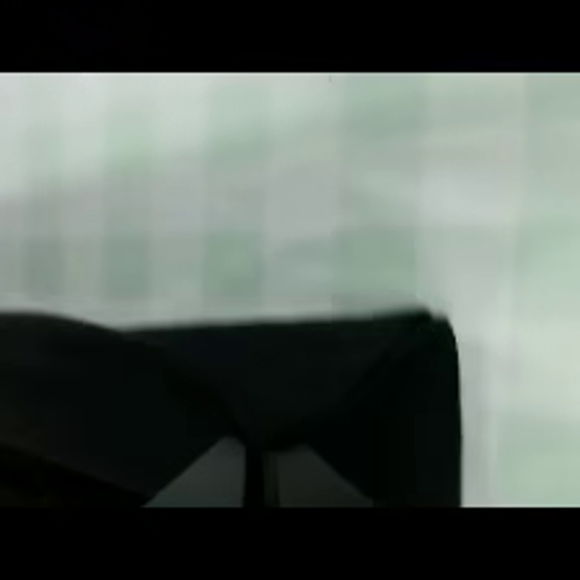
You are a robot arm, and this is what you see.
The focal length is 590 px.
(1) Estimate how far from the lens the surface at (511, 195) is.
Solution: Approx. 23.4 centimetres.
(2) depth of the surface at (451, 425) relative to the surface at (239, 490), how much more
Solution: Approx. 10.6 centimetres.
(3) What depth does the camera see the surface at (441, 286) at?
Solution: Approx. 25.3 centimetres.
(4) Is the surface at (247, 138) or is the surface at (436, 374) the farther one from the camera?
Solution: The surface at (247, 138).
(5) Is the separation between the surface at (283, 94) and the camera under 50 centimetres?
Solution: Yep.
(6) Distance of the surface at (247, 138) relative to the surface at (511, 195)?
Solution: Approx. 13.2 centimetres.
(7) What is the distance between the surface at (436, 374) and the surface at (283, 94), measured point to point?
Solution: Approx. 15.1 centimetres.
